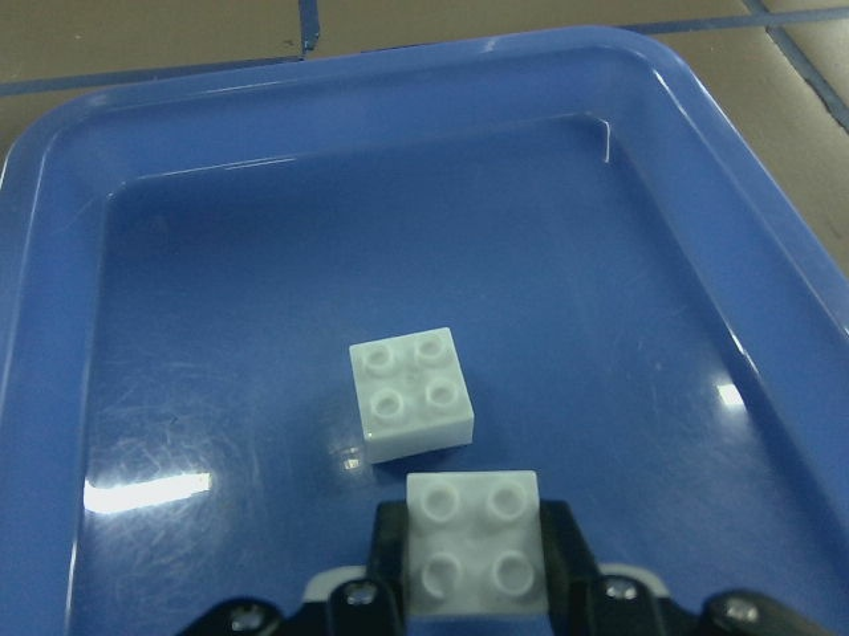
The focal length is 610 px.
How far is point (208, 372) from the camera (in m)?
0.205
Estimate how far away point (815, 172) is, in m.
0.257
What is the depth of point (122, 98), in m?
0.239
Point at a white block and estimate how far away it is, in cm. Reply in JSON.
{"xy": [414, 403], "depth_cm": 17.6}
